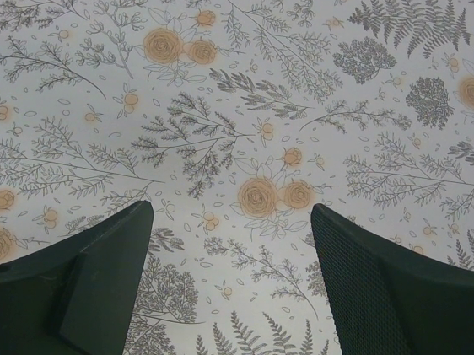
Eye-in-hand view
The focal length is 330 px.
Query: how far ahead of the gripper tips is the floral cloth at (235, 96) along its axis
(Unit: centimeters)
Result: 19.4
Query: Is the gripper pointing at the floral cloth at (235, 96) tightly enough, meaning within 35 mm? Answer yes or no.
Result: no
